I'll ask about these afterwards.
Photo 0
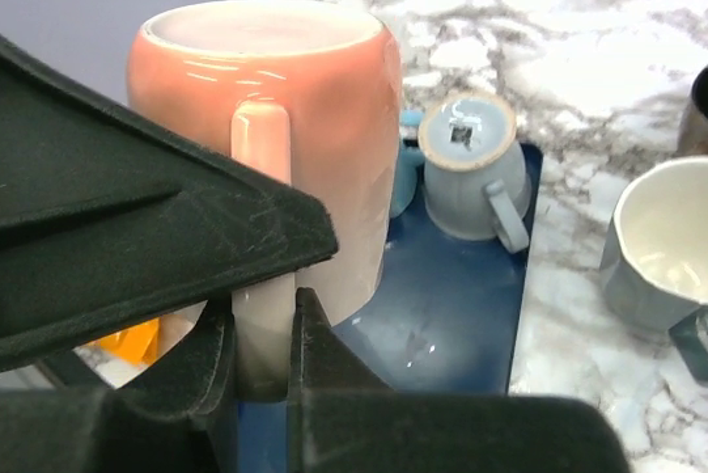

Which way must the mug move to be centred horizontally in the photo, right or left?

Left

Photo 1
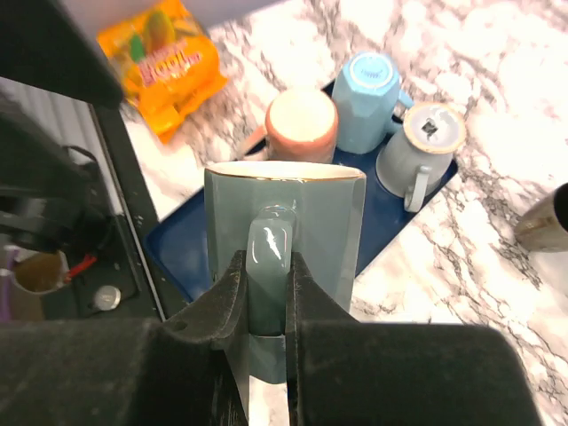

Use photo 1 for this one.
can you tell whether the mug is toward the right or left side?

Right

